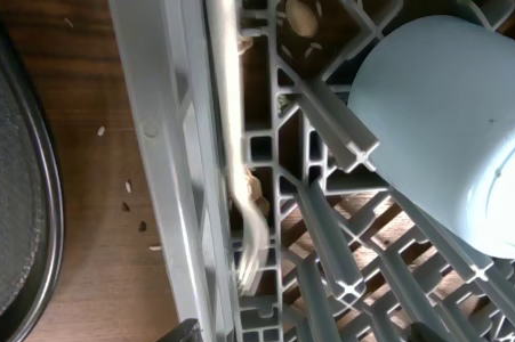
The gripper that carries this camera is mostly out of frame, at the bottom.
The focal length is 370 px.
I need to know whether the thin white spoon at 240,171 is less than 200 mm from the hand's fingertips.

yes

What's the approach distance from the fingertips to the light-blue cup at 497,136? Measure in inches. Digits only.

1.2

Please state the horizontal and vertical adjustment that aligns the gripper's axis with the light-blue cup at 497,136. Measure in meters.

right by 0.055, up by 0.046

